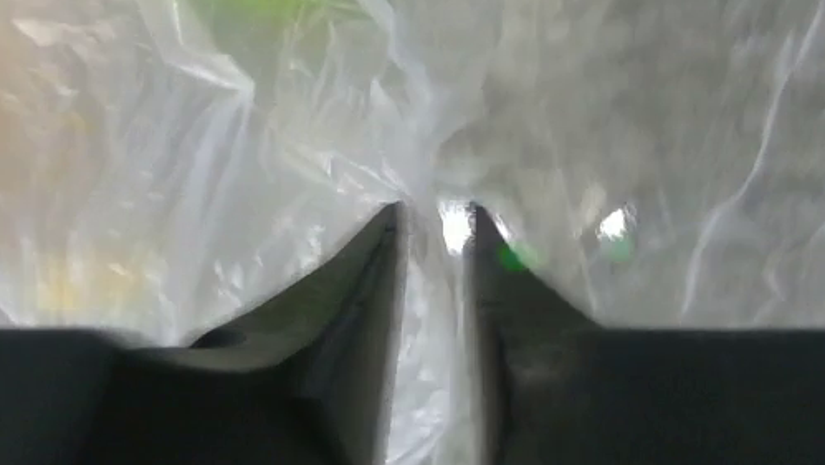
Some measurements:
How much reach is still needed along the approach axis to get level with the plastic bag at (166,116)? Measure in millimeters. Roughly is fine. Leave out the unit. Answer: 154
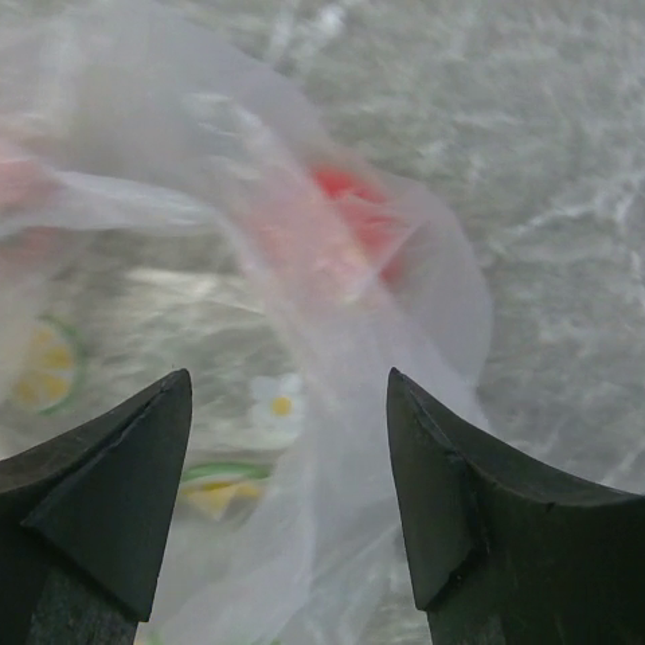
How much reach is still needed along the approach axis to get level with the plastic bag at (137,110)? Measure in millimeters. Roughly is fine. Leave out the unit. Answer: 228
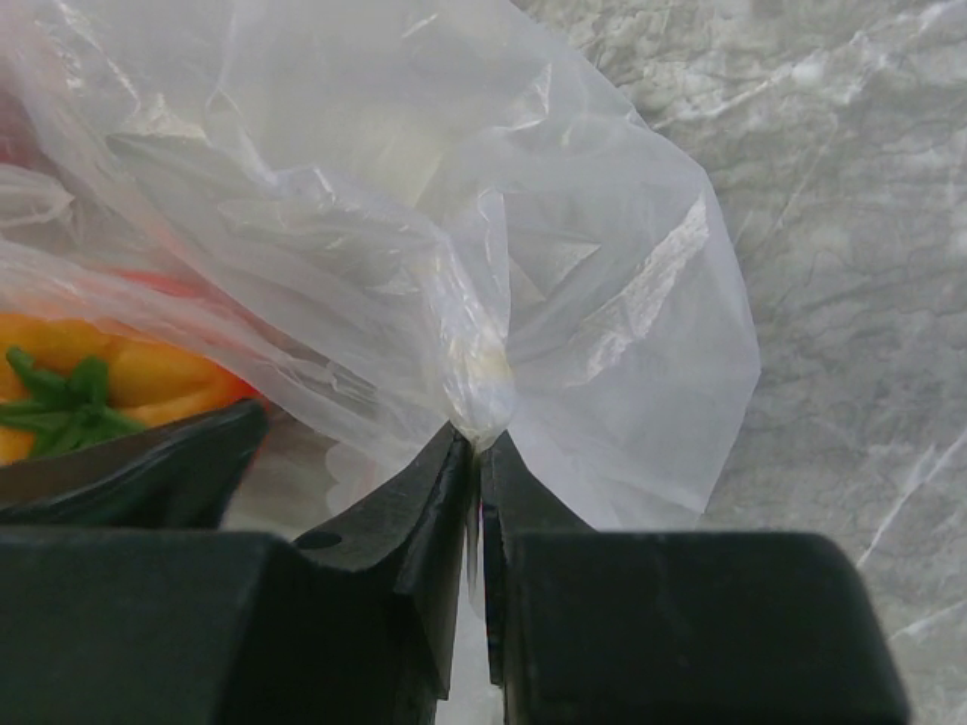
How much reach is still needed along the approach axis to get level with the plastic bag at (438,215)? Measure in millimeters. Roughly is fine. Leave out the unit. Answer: 83
